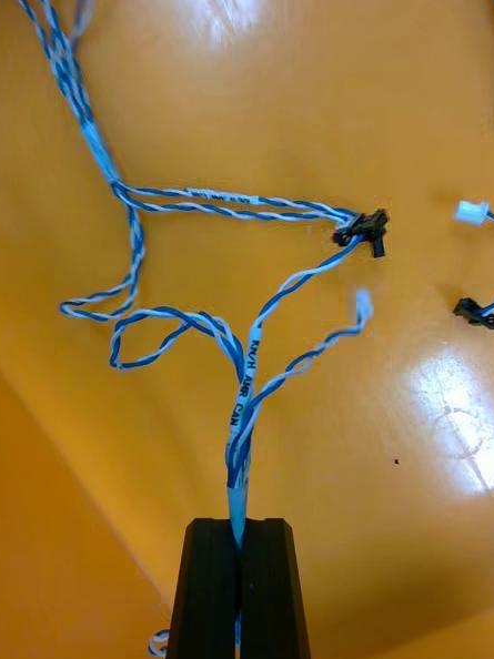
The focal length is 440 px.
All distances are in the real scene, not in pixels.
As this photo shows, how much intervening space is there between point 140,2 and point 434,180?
10.6 centimetres

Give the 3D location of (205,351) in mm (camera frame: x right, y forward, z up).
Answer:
(-14, 154, -8)

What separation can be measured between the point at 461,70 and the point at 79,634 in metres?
0.212

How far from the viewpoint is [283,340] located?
152 millimetres

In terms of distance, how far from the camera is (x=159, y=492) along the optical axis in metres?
0.169

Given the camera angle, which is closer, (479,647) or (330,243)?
(330,243)

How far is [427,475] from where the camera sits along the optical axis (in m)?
0.160

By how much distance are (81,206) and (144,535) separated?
12.7 centimetres

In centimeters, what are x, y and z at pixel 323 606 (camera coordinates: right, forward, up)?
(3.1, 17.6, -11.1)

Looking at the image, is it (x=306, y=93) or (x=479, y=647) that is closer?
(x=306, y=93)

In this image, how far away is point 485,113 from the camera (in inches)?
5.14

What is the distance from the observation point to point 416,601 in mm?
172

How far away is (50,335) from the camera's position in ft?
0.516

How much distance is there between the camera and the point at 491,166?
0.134 m

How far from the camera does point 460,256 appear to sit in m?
0.141

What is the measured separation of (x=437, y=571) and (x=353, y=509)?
4.2 centimetres

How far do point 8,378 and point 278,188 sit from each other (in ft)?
0.394

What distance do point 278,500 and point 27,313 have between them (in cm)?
11.5

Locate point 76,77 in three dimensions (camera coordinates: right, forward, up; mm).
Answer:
(-54, 134, 79)

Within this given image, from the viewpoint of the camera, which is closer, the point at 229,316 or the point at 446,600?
the point at 229,316

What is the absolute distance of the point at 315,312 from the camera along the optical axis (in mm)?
149
